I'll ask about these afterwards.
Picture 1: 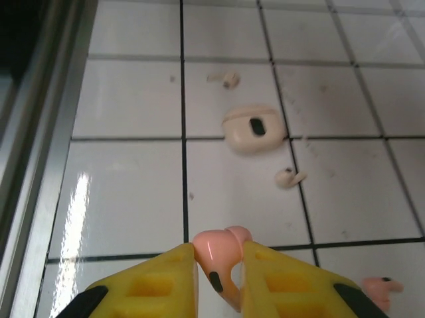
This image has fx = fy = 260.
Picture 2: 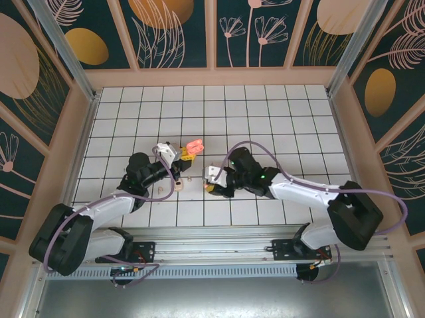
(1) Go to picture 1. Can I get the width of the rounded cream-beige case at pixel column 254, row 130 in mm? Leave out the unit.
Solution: 53
